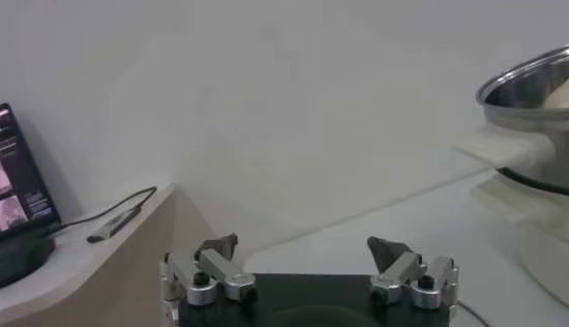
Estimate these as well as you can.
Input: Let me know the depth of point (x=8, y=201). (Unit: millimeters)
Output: 659 millimeters
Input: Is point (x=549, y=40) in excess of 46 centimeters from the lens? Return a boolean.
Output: true
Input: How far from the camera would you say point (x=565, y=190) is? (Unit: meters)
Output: 0.277 meters
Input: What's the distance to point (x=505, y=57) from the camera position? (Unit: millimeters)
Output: 593 millimeters
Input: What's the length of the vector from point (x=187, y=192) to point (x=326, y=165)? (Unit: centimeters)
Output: 28.4 centimeters
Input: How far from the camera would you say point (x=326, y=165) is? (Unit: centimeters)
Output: 66.2 centimeters
